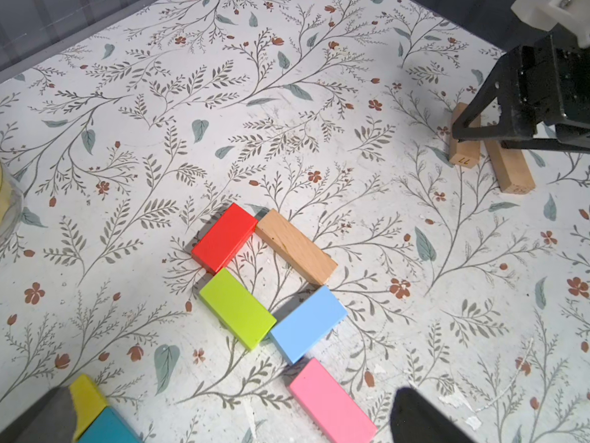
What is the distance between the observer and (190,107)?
0.369m

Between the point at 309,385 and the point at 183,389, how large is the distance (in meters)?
0.095

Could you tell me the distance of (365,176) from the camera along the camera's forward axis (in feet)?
1.229

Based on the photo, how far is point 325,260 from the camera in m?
0.306

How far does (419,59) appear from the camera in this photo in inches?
18.71

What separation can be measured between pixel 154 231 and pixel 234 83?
20.0 centimetres

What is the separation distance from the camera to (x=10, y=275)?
0.823 feet

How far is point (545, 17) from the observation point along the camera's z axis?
1.093 ft

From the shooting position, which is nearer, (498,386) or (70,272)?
(70,272)

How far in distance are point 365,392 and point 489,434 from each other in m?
0.092

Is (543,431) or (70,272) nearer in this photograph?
(70,272)

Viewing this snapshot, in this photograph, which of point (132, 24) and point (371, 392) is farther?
point (132, 24)

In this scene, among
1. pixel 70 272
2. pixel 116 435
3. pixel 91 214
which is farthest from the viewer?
pixel 91 214

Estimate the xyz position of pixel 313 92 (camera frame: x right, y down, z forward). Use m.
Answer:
(0.019, -0.145, 0.415)

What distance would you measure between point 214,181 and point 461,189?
0.256 metres

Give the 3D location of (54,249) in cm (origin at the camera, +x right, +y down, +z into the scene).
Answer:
(-21.5, 2.4, 26.9)

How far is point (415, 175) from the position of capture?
387 mm

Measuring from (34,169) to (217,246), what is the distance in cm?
20.4

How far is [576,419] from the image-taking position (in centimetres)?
30.8

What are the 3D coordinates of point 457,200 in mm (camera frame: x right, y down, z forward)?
(160, -21, 382)

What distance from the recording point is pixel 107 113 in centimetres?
34.2

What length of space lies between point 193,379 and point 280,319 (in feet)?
0.270

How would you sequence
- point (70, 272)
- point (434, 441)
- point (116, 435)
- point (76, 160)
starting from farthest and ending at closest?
point (76, 160)
point (70, 272)
point (116, 435)
point (434, 441)
